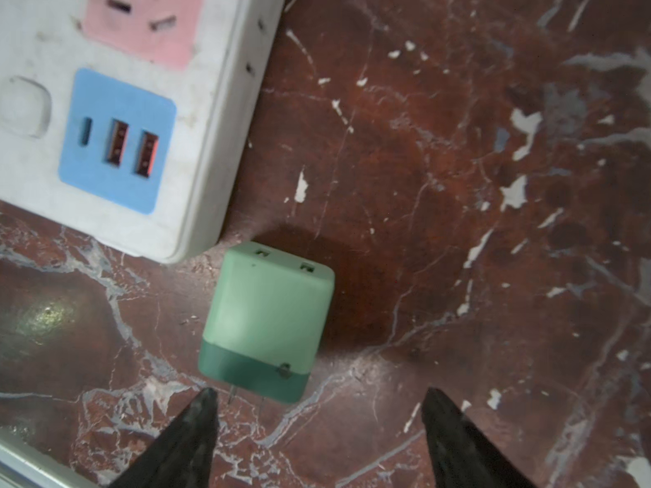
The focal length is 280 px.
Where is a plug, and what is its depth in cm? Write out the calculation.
Pixel: (269, 323)
Edges: (211, 305), (321, 337)
Span in the image = √((321 - 211)² + (337 - 305)²) = 115 px
Real span ≈ 4.0 cm
Depth = focal length · real span / span in the image = 280 · 4.0 / 115 = 9.7 cm
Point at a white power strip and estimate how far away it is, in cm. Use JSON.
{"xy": [102, 120], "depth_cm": 8.7}
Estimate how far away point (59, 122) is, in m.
0.088
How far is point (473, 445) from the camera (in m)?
0.067
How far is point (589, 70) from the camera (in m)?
0.100
